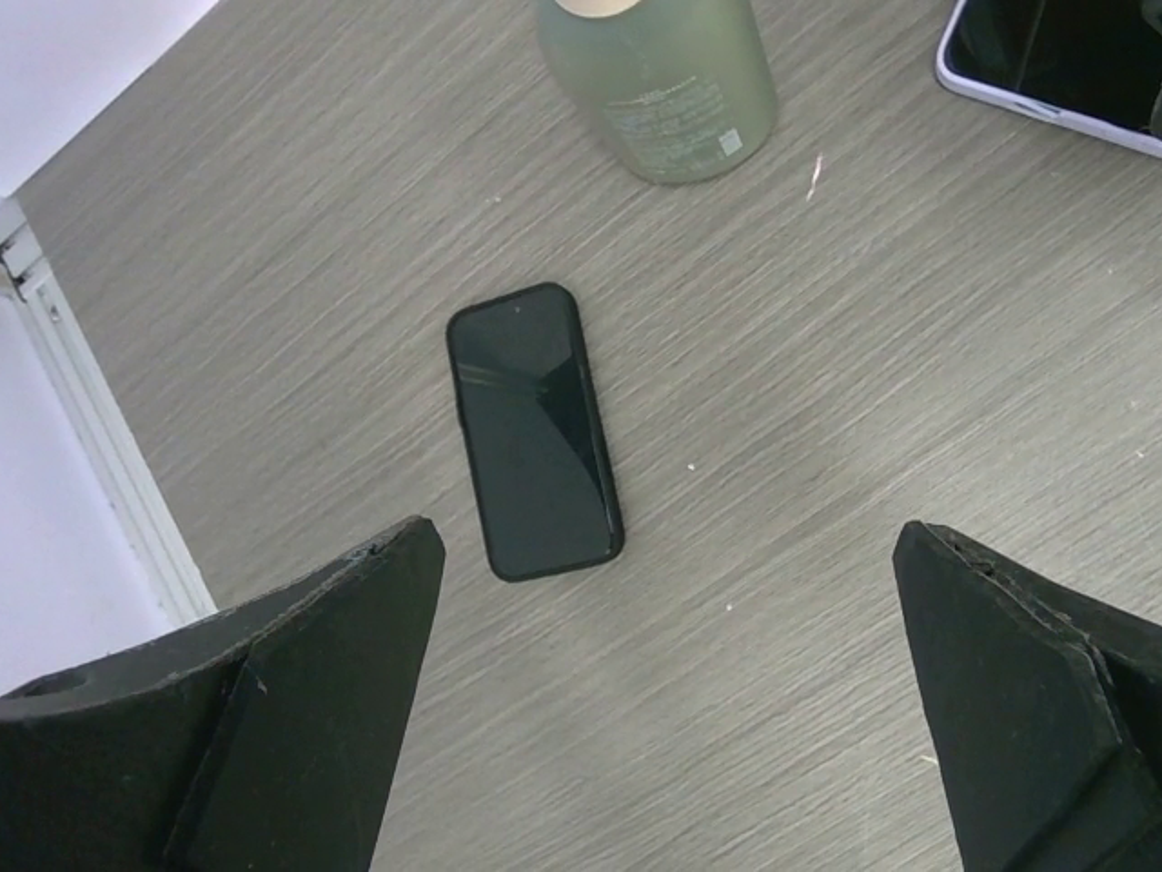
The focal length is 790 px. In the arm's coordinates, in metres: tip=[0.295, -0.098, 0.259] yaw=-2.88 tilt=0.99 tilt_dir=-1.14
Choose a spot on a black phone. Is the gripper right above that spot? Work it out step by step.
Black phone: at (538, 453)
Going straight down, the gripper lands at: (810, 523)
Gap right in the picture ~ -0.140 m
Gap up in the picture ~ 0.037 m
Picture right, in the arm's axes = (cos(yaw), sin(yaw)) = (cos(-2.88), sin(-2.88)) = (-0.966, -0.259)
Picture up, in the arm's axes = (-sin(yaw), cos(yaw)) = (0.259, -0.966)
Move = gap right * picture right + gap up * picture up = -0.140 * (-0.966, -0.259) + 0.037 * (0.259, -0.966) = (0.145, 0.001) m
Target = tip + move = (0.295, -0.098) + (0.145, 0.001) = (0.440, -0.097) m
Distance to move = sqrt(0.145**2 + 0.001**2) = 0.145 m
Lined up (within 0.02 m)? 0.145 >= 0.02, so no
